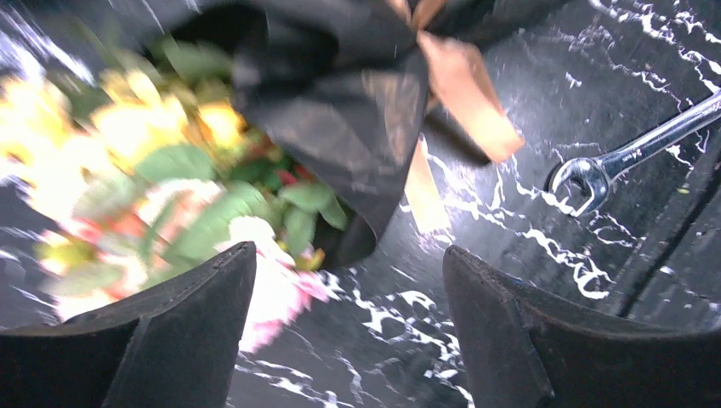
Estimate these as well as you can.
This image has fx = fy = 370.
Would the wrench seen at [592, 172] have to move rightward in the picture to reach its centre?
a: yes b: no
Answer: b
Suppose the picture is mirrored left-to-right. Is the wrench seen at [592, 172] then to the right or left of the tan ribbon seen at [462, 87]?
a: right b: left
Answer: b
